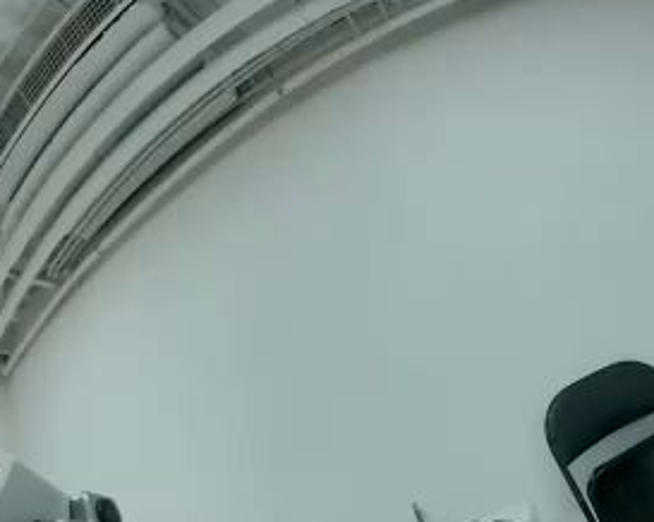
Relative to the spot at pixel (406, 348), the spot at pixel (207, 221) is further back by 0.63 m.
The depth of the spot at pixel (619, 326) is 0.85 m.
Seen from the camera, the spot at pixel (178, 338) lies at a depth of 1.72 m.
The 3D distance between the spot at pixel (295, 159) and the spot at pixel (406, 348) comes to 0.94 m.
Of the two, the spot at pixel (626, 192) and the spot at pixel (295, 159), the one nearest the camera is the spot at pixel (626, 192).
